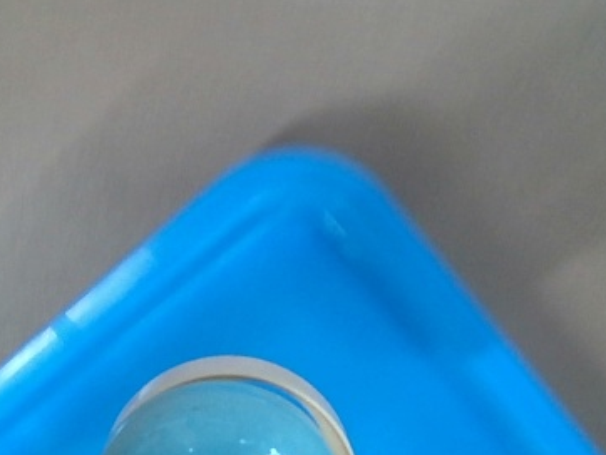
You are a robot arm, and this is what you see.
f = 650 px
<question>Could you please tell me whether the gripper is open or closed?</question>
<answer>Can't tell; no gripper is clearly visible</answer>
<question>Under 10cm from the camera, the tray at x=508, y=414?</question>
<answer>nope</answer>
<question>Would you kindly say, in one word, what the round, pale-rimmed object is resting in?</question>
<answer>Tray</answer>
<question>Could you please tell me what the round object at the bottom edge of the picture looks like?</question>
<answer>Shiny light-blue dome with pale rim</answer>
